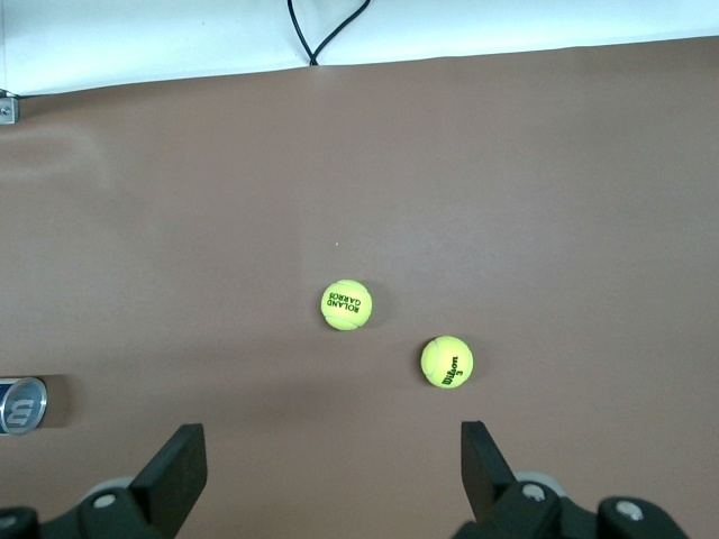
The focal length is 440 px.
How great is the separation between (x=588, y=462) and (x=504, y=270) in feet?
0.97

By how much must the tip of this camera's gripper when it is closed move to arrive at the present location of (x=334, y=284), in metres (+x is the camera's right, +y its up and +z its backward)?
(-0.027, 0.042, -0.422)

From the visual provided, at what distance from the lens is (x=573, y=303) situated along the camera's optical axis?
2.039ft

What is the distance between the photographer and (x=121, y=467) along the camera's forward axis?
2.035 feet

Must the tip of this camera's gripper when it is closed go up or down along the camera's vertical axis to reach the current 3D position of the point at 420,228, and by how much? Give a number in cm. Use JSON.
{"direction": "up", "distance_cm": 12.2}

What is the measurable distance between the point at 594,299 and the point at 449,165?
284mm

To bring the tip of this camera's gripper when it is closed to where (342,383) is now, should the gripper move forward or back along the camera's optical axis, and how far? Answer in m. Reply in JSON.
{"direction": "forward", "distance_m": 0.458}

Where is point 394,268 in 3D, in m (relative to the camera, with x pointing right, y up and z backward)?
(0.047, 0.003, -0.628)

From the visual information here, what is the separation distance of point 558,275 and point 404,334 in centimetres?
23.7

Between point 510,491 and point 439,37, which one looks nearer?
point 510,491

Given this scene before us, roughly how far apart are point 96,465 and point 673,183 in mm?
931

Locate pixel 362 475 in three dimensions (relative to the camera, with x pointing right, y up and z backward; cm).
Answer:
(0.0, -29.1, -61.6)

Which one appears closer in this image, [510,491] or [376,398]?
[510,491]

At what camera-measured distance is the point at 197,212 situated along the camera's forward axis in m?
0.63

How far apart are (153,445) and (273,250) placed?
0.33 m

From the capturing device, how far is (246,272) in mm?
630

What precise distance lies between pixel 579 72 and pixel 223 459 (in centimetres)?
76.7

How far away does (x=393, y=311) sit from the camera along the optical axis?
62.5cm

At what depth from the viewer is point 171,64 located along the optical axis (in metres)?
0.64

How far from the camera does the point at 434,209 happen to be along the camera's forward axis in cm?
63.0

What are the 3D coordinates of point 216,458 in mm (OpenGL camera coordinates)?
(-209, -269, -619)

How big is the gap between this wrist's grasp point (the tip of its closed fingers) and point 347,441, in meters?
0.49

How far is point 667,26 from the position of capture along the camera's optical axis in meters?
0.63

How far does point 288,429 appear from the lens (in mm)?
620

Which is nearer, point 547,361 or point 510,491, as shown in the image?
point 510,491
